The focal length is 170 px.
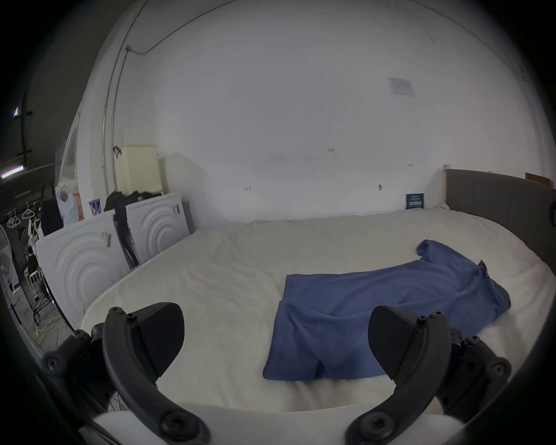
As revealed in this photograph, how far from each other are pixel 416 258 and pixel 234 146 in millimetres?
1313

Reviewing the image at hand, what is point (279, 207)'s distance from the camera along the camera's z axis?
123.8cm

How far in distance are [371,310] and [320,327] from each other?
0.129 metres

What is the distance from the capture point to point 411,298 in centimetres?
29.4

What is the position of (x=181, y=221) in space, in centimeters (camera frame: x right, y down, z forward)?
(-82.2, -1.3, 126.5)

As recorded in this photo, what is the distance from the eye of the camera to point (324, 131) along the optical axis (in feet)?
3.325

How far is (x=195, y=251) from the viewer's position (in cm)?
79.2

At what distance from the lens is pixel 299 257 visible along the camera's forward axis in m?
0.616

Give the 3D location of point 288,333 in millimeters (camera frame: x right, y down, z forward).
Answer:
(22, 228, 291)

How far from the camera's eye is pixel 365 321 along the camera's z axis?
27.8 cm

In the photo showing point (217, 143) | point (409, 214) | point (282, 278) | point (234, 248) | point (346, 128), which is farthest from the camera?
point (217, 143)

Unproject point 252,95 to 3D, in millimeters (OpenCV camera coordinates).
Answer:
(-194, -980, 1021)

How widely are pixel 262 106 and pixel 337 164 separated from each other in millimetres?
694

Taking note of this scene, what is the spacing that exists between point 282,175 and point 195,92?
3.825 ft

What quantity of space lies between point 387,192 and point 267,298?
3.655 feet

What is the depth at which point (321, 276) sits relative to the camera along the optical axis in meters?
0.472

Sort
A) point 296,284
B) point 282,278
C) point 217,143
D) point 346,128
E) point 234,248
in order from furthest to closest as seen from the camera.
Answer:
1. point 217,143
2. point 346,128
3. point 234,248
4. point 282,278
5. point 296,284

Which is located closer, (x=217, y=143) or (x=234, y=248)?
(x=234, y=248)

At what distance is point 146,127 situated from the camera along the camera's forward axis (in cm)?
128.3

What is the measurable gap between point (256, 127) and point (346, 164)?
703 millimetres

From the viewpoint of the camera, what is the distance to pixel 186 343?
10.73 inches

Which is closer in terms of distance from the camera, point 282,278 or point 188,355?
point 188,355

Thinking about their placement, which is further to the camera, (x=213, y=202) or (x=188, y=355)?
(x=213, y=202)
